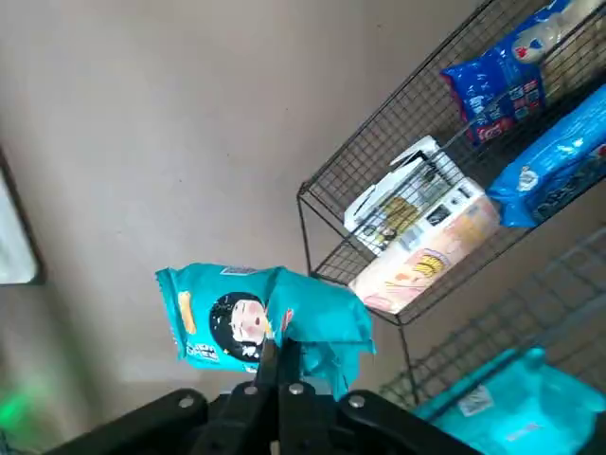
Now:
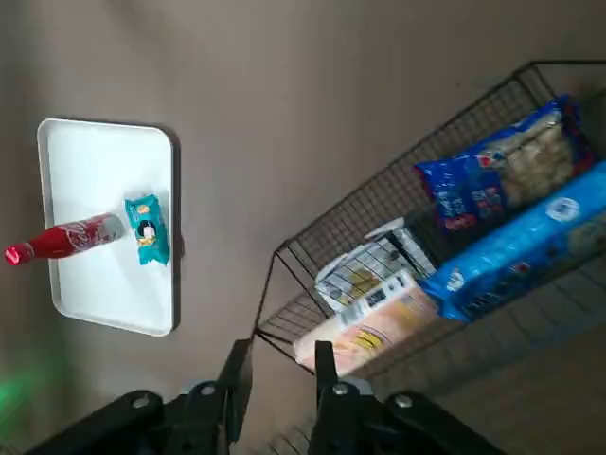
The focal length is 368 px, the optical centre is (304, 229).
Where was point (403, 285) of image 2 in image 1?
[468, 196]
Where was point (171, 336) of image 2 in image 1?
hidden
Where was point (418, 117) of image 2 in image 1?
[434, 18]
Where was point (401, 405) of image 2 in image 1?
on the gripper
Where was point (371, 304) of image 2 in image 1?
[434, 223]
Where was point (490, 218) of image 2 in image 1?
[527, 119]
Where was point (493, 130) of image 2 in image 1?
[521, 19]
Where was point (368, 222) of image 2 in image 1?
[391, 148]
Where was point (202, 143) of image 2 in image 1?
[191, 89]
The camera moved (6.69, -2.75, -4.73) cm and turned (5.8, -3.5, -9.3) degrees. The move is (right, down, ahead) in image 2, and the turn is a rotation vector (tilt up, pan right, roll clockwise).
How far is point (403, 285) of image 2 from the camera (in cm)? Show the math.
Same point in image 1: (468, 196)
Lens distortion: small
With the camera's turn undone = (468, 196) rotated by (-5.8, 3.5, 9.3) degrees = (496, 262)
Disparity in x = 496 - 403 = 93 px
Pixels from centre = 496 - 304 = 192 px
Depth = (focal length * move right - pixels from centre * move ahead) / disparity = (368 * 6.69 - 192 * (-4.73)) / 93 = (2461.92 - (-908.16)) / 93 = 3370.08 / 93 = 36.2 cm
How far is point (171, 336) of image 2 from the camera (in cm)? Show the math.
Same point in image 1: hidden, so can't triangulate
Estimated depth ≈ 68.3 cm
